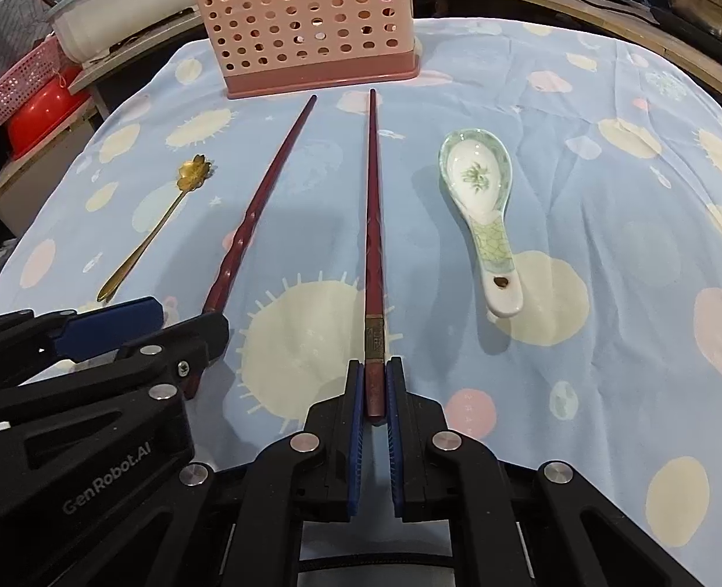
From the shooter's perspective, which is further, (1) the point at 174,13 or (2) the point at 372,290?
(1) the point at 174,13

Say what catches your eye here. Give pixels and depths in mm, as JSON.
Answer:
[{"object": "pink holder", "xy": [304, 31], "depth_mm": 234}, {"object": "ceramic spoon", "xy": [482, 206], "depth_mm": 159}, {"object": "spotted tablecloth", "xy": [635, 241], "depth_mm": 140}]

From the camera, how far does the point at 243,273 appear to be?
165 mm

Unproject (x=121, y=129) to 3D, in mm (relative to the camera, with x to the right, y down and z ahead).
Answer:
(-262, -174, 297)

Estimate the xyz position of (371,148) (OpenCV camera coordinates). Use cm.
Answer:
(0.6, -8.6, 20.3)

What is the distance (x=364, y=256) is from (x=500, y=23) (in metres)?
0.371

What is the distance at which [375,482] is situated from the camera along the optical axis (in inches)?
4.19

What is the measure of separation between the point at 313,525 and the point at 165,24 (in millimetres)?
844

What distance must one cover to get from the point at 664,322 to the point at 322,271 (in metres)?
0.156

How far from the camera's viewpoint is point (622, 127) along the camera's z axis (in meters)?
0.188

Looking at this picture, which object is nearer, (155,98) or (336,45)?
(336,45)

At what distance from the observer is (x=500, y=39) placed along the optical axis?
286mm

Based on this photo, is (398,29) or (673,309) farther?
(398,29)

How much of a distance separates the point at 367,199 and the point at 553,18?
0.643 metres

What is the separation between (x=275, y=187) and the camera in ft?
0.650

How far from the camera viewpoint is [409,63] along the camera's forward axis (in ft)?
0.840

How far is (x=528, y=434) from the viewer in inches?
4.22

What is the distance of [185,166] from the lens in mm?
217
